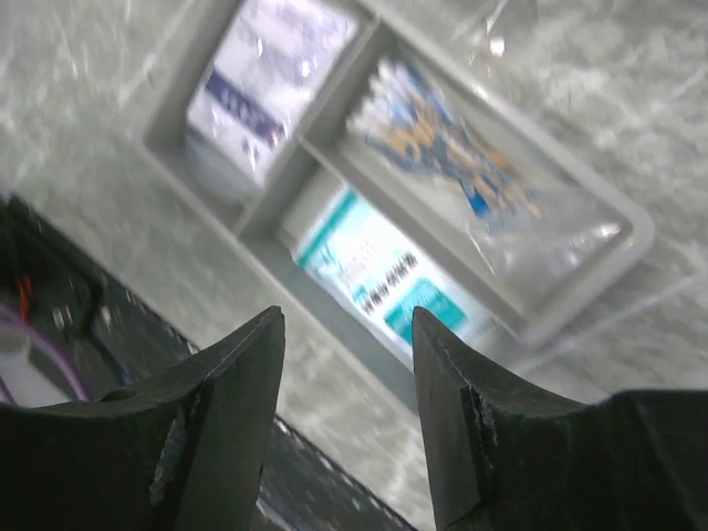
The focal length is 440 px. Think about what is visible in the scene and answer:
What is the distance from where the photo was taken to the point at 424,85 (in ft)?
0.65

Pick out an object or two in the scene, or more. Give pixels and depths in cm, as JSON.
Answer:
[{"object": "tray", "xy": [636, 232], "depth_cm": 16.9}]

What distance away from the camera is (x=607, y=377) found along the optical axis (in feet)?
0.70

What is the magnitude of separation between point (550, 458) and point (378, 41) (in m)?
0.20

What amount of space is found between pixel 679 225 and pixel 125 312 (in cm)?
35.2

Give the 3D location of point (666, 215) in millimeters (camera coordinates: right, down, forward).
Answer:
(137, -22, 194)

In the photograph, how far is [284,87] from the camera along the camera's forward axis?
0.721 ft

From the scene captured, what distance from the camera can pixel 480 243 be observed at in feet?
0.69

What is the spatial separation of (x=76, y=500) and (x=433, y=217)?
0.20 metres

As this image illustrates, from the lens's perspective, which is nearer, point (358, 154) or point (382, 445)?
point (358, 154)

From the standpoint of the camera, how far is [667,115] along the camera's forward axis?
187 mm

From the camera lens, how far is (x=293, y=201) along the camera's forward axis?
25.9 centimetres

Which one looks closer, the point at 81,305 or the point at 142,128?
the point at 142,128

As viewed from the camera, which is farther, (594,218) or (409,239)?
(409,239)

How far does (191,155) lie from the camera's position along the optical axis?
0.849 ft

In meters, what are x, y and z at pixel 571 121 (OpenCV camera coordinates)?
(0.097, -0.066, 0.201)

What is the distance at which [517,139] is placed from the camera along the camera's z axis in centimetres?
21.0

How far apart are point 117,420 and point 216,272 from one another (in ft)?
0.82
